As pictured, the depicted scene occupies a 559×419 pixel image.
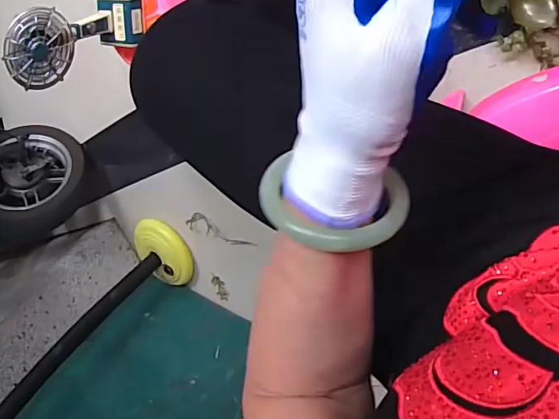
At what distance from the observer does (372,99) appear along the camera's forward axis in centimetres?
18.5

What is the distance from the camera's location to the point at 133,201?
53.99 inches

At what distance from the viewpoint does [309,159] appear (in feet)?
0.738

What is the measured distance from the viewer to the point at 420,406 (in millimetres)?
211

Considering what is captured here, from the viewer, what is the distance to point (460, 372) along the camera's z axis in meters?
0.211

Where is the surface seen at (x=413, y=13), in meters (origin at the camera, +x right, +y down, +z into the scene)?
(0.044, -0.067, 0.162)

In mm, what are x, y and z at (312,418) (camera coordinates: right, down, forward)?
(10, 124, 290)

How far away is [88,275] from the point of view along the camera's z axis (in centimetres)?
136.2

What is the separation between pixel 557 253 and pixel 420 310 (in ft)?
0.379

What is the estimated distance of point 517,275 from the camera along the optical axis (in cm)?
25.1

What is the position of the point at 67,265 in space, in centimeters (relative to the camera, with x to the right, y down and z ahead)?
(-60.3, 17.1, 132.7)

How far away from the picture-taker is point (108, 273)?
140.8 centimetres

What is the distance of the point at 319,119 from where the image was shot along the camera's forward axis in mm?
208
